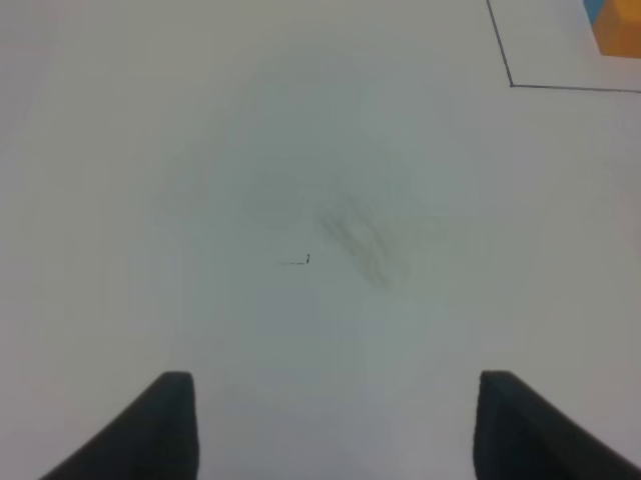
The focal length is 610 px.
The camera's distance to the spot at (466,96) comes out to 19.3 inches.
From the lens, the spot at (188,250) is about 15.2 inches away.
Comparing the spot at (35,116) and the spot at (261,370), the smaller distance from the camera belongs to the spot at (261,370).
